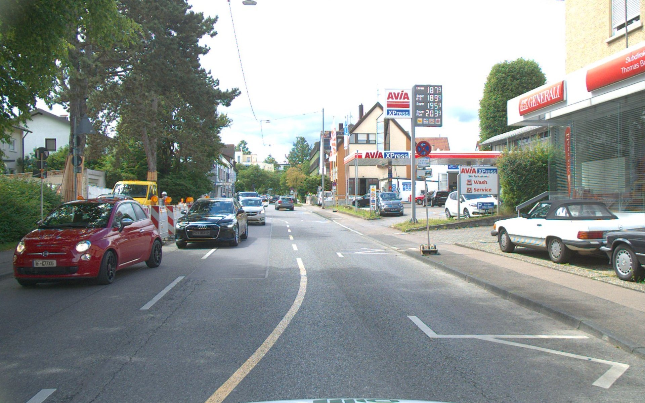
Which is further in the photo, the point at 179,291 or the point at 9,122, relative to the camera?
the point at 9,122

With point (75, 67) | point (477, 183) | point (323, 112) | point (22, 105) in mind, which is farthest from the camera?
point (323, 112)

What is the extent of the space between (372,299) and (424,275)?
10.0 ft

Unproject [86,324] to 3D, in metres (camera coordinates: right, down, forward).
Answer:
(-2.90, 1.44, 6.51)

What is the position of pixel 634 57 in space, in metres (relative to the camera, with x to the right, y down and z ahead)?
(5.80, -2.54, 10.27)

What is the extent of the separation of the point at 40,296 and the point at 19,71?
9.43 metres

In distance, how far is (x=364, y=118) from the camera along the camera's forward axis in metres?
74.3

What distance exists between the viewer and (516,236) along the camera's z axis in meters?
13.5

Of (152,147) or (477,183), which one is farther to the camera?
(152,147)

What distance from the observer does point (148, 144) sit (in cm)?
4273

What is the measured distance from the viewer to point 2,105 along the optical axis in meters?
16.4

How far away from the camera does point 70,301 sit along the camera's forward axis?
8061mm

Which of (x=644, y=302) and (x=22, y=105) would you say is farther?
(x=22, y=105)

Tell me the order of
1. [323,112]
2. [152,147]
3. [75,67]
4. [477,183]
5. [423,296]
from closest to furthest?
1. [423,296]
2. [75,67]
3. [477,183]
4. [152,147]
5. [323,112]

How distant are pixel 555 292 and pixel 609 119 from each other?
9.29 m

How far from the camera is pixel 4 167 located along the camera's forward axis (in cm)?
1533

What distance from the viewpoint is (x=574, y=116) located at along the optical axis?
48.3ft

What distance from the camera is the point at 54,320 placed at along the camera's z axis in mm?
6725

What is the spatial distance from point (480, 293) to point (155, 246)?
691 cm

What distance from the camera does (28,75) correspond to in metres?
14.8

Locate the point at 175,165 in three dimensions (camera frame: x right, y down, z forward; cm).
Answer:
(-1603, -330, 5708)

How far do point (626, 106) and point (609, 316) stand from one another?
335 inches

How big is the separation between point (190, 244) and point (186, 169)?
120 feet
